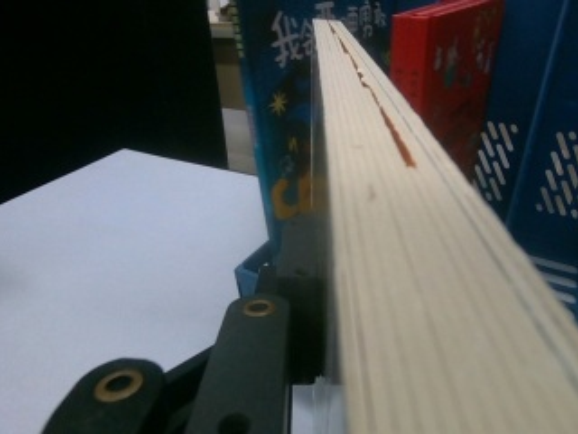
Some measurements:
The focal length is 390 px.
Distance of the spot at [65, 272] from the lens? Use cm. 46.0 centimetres
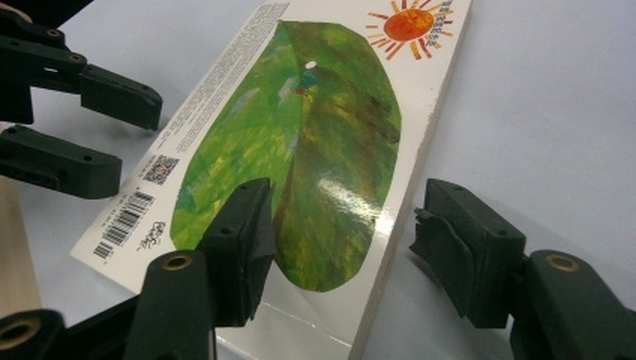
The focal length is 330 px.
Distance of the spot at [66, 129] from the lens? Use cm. 22.8 centimetres
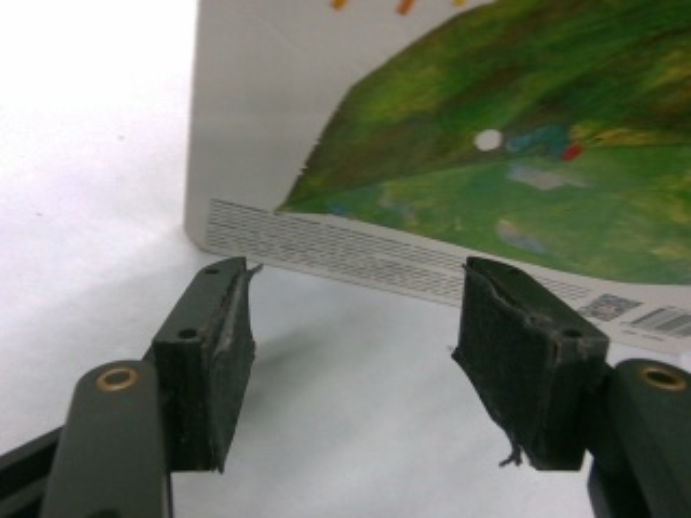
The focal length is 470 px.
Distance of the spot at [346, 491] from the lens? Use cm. 11.5 centimetres
